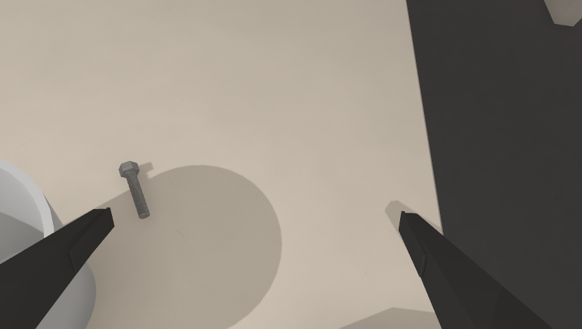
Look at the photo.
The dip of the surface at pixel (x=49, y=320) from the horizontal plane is 80°.
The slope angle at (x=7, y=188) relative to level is 80°.
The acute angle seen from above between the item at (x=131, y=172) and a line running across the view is 63°.
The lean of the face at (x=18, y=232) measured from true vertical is 10°.
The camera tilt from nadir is 29°.
